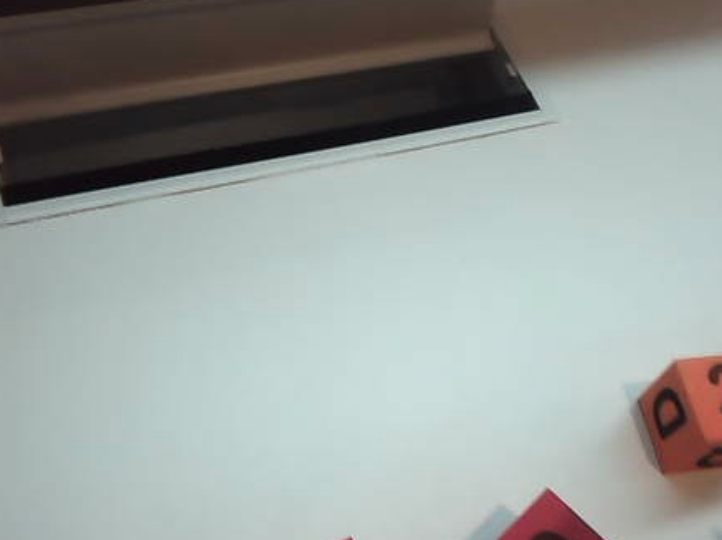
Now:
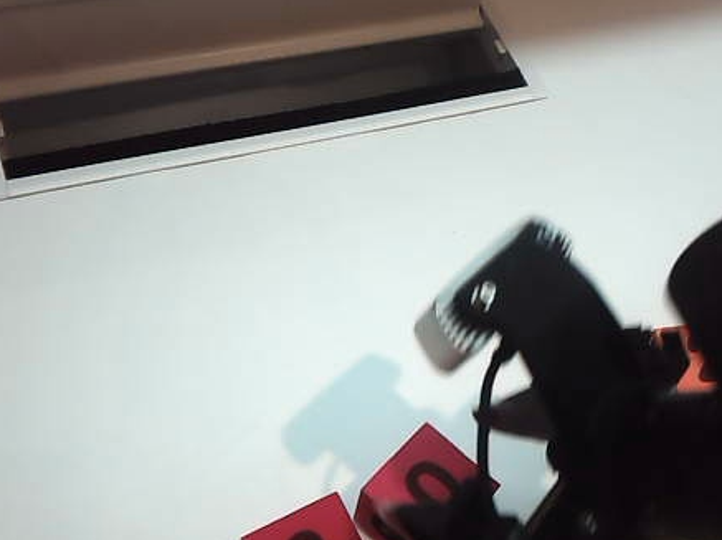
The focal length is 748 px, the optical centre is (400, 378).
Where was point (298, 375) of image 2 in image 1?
[304, 408]
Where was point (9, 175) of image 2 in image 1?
[6, 202]
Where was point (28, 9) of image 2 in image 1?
[30, 32]
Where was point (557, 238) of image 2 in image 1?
moved
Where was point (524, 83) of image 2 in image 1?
[535, 106]
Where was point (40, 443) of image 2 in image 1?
[37, 480]
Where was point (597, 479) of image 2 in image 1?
moved
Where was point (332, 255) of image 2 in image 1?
[340, 283]
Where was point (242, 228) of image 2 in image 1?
[247, 256]
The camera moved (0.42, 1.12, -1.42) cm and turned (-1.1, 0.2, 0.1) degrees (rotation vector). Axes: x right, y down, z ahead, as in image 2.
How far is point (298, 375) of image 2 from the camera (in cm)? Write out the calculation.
Same point in image 1: (304, 408)
Lens distortion: small
Corrected for the turn = (304, 408) rotated by (1.1, -0.2, -0.1) degrees = (301, 394)
Parallax in y = 394 - 375 = 19 px
Pixels from centre = 394 - 378 = 16 px
Depth = (focal length · move down - pixels from centre · move ahead) / parallax = (748 · 1.12 - 16 · (-1.42)) / 19 = (837.76 - (-22.72)) / 19 = 860.48 / 19 = 45.3 cm
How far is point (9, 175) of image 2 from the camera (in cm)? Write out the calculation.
Same point in image 1: (6, 202)
Lens distortion: small
Corrected for the turn = (6, 202) rotated by (1.1, -0.2, -0.1) degrees = (0, 187)
Parallax in y = 187 - 175 = 12 px
Pixels from centre = 187 - 378 = -191 px
Depth = (focal length · move down - pixels from centre · move ahead) / parallax = (748 · 1.12 - (-191) · (-1.42)) / 12 = (837.76 - 271.22) / 12 = 566.54 / 12 = 47.2 cm
